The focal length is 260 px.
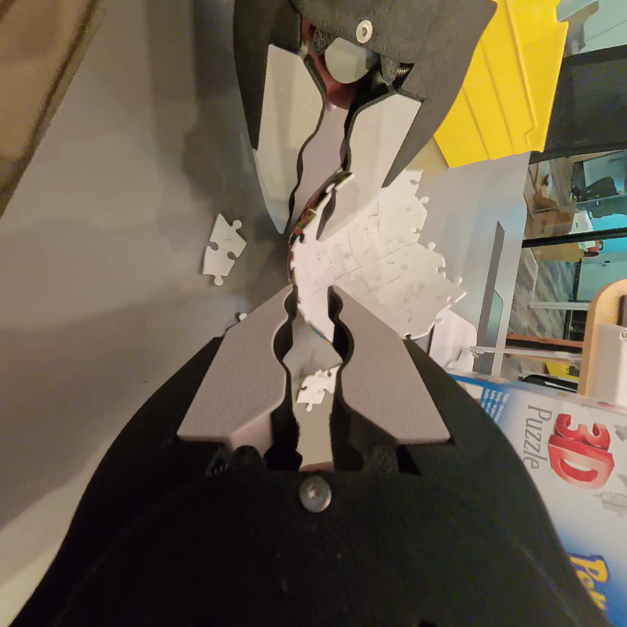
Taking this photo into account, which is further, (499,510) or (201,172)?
(201,172)

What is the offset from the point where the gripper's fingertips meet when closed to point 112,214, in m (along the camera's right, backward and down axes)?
(-0.106, 0.014, -0.038)

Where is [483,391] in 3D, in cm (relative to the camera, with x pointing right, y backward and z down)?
(16.6, -25.6, 7.6)

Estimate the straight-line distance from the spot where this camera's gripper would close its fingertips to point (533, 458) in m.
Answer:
0.241

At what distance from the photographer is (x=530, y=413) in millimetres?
228

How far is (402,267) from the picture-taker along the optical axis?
21.8 centimetres

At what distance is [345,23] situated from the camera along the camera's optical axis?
0.316 ft

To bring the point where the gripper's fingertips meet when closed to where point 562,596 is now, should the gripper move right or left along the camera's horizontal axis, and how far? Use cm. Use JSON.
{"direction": "right", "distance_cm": 3.8}

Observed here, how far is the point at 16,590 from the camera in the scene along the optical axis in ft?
0.405

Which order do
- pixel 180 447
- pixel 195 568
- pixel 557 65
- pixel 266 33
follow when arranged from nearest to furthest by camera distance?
pixel 195 568 < pixel 180 447 < pixel 266 33 < pixel 557 65

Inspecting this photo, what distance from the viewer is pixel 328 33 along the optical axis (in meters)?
0.101

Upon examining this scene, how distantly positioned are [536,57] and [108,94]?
515 millimetres

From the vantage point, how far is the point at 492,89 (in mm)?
266

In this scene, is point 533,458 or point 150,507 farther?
point 533,458

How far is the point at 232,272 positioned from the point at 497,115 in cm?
33.6

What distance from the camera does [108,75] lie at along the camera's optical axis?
0.134m

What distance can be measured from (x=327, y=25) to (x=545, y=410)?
11.62 inches

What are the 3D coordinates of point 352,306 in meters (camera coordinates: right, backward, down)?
(0.017, -0.113, -0.003)

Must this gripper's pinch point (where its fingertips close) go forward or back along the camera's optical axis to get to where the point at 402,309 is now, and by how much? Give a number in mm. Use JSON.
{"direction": "forward", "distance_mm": 57}

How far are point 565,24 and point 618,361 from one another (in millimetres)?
433

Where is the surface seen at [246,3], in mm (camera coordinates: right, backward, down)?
(-24, -96, -113)

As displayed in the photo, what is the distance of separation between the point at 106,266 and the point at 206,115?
0.111 m

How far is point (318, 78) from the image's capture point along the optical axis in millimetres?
113

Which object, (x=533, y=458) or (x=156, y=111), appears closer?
(x=156, y=111)

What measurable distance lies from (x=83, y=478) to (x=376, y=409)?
164 millimetres

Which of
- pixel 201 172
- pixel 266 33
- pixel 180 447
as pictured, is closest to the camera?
pixel 180 447

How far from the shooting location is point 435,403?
0.072 metres
